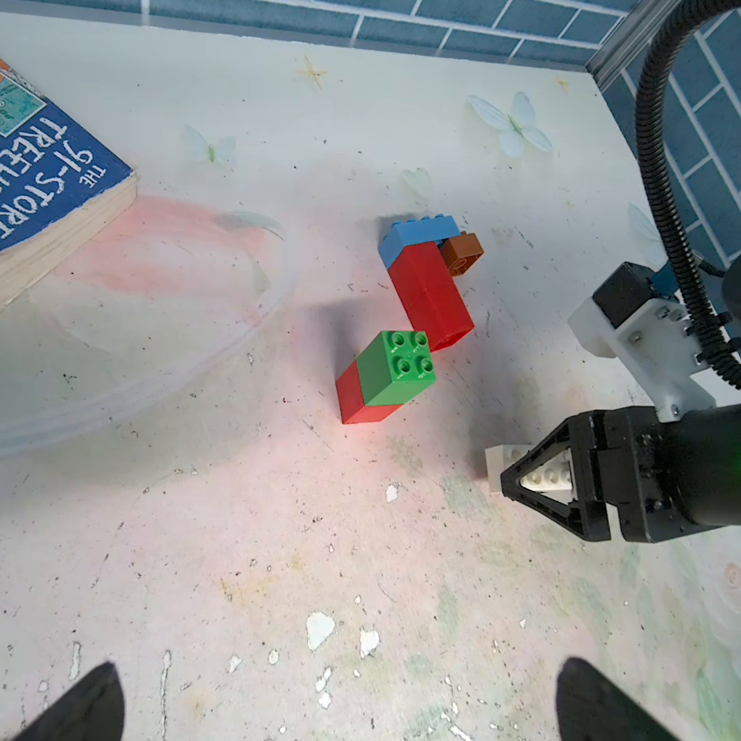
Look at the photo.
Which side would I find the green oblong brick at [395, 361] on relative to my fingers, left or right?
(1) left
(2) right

2

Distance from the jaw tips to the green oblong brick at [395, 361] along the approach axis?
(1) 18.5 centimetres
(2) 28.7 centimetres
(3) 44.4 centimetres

1

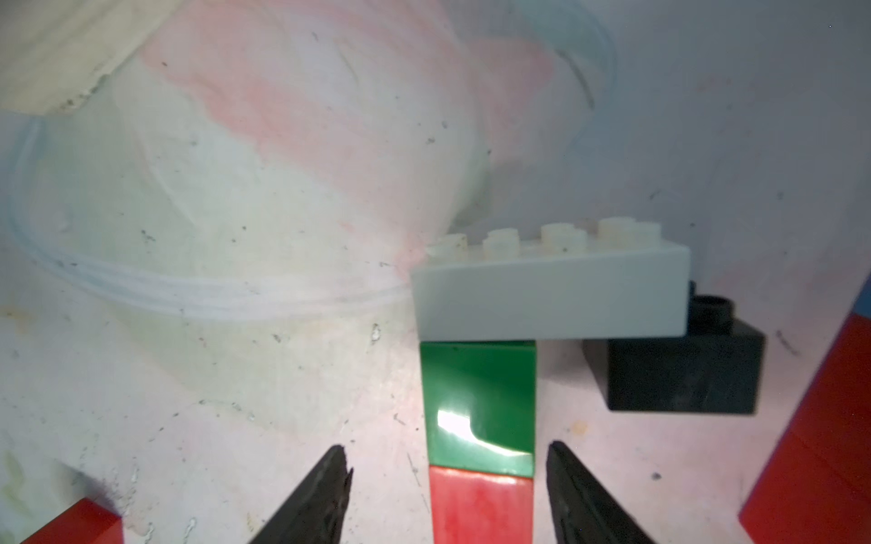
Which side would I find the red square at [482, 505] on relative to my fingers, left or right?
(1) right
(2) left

1

